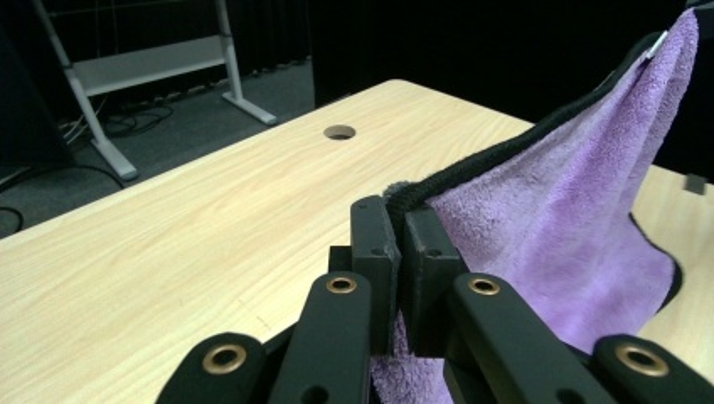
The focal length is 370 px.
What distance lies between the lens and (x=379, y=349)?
0.081m

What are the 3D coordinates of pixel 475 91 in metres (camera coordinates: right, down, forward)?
(0.356, -0.324, 1.074)

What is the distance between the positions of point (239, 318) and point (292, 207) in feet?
0.491

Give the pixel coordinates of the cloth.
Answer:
[556,209]

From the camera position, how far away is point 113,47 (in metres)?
1.887

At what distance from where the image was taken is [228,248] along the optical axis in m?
0.374

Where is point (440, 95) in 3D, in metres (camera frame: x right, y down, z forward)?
(0.162, -0.202, 0.693)

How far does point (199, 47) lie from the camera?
2.021 meters

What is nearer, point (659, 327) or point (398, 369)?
point (398, 369)

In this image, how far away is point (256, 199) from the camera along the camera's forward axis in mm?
436

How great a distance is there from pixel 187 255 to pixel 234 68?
202.2cm

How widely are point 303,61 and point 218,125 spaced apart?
3.931 ft

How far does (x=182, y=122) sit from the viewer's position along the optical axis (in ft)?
6.862

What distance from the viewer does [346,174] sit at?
1.584 ft

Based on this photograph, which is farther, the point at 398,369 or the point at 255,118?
the point at 255,118

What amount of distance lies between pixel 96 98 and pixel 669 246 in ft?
8.191

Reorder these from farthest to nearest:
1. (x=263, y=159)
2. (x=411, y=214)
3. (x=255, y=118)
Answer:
1. (x=255, y=118)
2. (x=263, y=159)
3. (x=411, y=214)

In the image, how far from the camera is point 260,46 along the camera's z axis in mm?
2616
